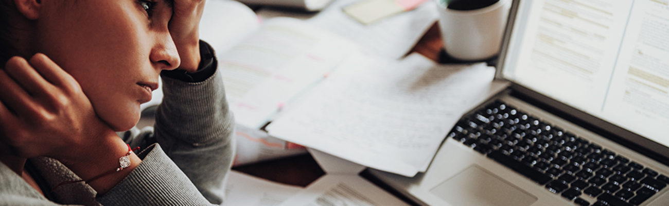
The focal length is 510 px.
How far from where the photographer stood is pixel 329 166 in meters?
0.65

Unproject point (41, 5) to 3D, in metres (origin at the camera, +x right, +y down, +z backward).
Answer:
(-0.18, -0.06, -0.31)

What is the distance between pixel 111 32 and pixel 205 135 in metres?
0.27

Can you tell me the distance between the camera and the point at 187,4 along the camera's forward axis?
1.46ft

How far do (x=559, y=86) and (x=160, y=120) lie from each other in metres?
0.50

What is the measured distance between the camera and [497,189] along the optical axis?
58cm

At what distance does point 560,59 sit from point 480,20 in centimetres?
17

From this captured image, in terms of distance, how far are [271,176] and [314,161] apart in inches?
2.4

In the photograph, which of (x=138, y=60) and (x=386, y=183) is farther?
(x=386, y=183)

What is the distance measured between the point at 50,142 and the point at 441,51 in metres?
0.67

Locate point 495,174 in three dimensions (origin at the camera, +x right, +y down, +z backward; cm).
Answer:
(19, 8, -59)

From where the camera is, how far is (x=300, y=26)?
3.05ft

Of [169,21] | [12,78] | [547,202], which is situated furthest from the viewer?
[547,202]

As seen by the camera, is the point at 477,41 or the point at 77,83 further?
the point at 477,41

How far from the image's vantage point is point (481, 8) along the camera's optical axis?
797 mm

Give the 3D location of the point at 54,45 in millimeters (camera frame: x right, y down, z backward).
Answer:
(-179, -37, -323)

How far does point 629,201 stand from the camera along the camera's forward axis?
0.52 m

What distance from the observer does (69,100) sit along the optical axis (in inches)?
13.1

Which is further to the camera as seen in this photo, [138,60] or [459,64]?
[459,64]

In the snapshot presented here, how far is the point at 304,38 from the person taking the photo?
898 millimetres

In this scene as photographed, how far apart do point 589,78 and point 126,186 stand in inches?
20.6

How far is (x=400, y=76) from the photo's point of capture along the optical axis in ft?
2.62

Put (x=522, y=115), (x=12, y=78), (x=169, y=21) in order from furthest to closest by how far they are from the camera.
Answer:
(x=522, y=115), (x=169, y=21), (x=12, y=78)
